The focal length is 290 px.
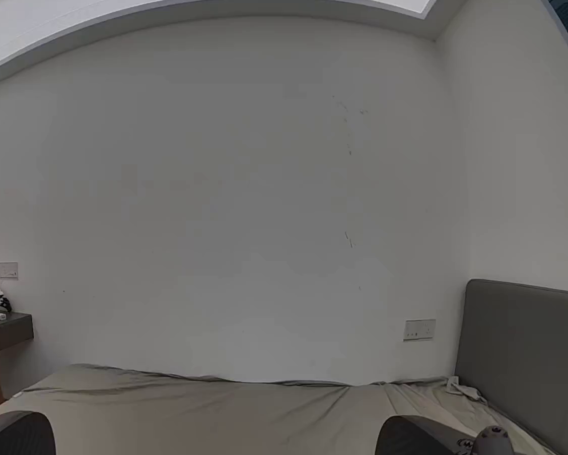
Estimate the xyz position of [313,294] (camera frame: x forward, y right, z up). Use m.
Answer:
(1.209, 0.133, -0.282)

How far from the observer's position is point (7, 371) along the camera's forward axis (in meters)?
1.00

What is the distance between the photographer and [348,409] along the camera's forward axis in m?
0.94

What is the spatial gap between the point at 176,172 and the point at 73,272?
713mm

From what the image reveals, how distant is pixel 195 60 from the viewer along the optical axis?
1.27 m

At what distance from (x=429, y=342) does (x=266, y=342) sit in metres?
0.81

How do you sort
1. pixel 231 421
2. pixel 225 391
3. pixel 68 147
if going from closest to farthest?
pixel 231 421 → pixel 225 391 → pixel 68 147

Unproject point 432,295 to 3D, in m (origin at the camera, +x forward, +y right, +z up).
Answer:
(1.260, 0.726, -0.288)

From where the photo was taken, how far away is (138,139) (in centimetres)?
120.4

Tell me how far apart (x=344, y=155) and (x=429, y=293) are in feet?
2.44

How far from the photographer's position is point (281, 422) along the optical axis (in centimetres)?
82.8

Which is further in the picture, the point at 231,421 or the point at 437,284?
the point at 437,284

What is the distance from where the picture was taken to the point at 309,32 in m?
1.33

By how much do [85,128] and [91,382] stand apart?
4.125 ft

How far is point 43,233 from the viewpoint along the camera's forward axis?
1.11 meters

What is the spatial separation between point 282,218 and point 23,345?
159.2cm

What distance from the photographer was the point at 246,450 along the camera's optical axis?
2.131ft

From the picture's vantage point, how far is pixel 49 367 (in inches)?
41.16

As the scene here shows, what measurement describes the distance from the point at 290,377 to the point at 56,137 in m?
1.72

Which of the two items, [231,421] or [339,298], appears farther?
[339,298]

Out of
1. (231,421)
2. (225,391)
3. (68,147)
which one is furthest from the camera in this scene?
(68,147)

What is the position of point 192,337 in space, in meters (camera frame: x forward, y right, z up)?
(1.144, -0.393, -0.483)

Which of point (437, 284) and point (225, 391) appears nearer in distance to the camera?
point (225, 391)
